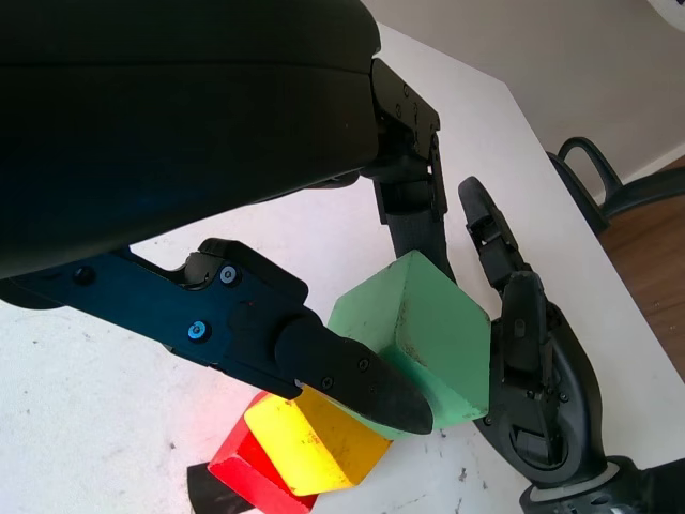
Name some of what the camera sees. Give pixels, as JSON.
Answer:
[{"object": "yellow block", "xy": [309, 440]}, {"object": "green block", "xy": [429, 341]}, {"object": "chair", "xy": [609, 187]}]

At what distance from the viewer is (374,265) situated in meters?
0.356

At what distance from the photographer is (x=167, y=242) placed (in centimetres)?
26.4

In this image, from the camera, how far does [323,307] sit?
12.03 inches

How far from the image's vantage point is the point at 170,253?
0.262m

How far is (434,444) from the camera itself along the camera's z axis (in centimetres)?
29.4
